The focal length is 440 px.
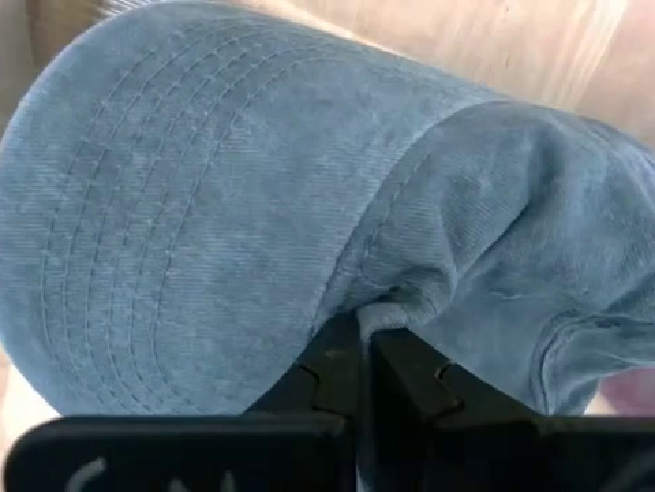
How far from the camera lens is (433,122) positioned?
11.1 cm

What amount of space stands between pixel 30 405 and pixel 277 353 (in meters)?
0.139

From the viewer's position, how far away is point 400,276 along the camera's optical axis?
0.352 feet

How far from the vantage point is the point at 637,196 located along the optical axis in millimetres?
133

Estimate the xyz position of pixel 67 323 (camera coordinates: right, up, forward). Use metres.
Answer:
(-0.062, -0.018, 0.102)

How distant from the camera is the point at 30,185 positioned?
3.79 inches

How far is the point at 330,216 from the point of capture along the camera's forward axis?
0.103 m

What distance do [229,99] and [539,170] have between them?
0.084 meters

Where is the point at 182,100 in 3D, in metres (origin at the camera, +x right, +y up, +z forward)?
(-0.034, 0.034, 0.101)

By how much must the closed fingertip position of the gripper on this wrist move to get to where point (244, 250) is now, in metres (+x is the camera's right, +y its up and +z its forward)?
(-0.027, 0.018, -0.006)

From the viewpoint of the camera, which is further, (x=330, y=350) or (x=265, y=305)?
(x=265, y=305)

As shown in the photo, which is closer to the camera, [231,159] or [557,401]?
[231,159]

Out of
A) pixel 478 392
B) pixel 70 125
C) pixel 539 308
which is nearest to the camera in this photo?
pixel 478 392

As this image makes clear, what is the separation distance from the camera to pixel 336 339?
0.268 ft

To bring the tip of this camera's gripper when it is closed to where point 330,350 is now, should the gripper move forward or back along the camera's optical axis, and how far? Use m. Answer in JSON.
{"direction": "back", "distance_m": 0.033}

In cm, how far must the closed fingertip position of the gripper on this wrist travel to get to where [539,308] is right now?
6.0

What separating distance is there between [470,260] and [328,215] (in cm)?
4.0

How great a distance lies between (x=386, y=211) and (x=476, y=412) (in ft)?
0.184

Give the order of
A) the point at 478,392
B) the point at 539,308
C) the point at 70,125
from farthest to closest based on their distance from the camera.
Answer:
the point at 539,308 → the point at 70,125 → the point at 478,392

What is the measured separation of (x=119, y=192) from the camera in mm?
100

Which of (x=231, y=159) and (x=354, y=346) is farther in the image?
(x=231, y=159)

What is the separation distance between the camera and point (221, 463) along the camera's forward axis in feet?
0.108

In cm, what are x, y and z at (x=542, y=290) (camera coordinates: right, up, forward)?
(6.3, -1.3, 13.0)

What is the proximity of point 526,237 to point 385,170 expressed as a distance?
4.7cm

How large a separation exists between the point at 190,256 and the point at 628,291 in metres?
0.127

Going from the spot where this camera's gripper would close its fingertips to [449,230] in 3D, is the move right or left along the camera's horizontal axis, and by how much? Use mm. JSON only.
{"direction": "right", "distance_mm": 23}

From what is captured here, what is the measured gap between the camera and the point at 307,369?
0.070 metres
